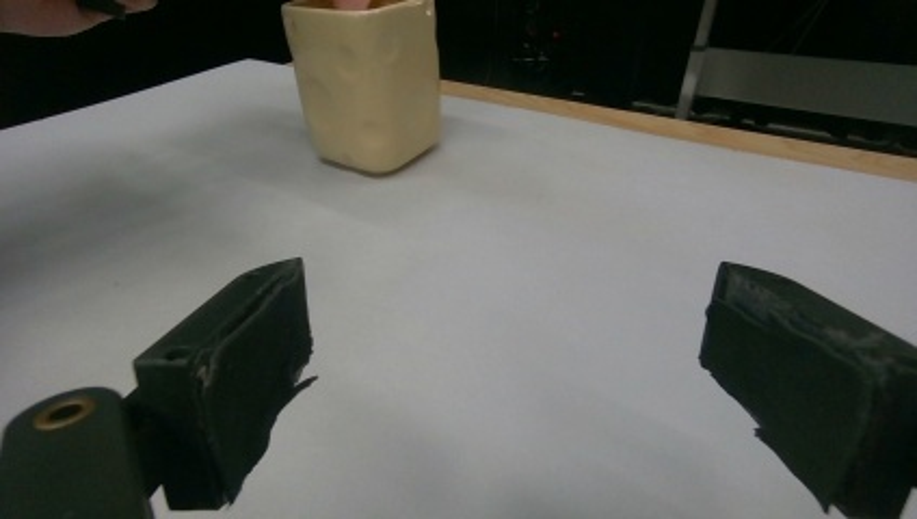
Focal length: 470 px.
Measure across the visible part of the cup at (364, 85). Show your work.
Physical size ≈ 9.7 cm
Endpoints: (300, 88), (438, 83)
Size in pixels = √((438 - 300)² + (88 - 83)²) = 138 px
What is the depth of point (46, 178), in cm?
36.6
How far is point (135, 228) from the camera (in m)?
0.302
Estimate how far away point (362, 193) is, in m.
0.326
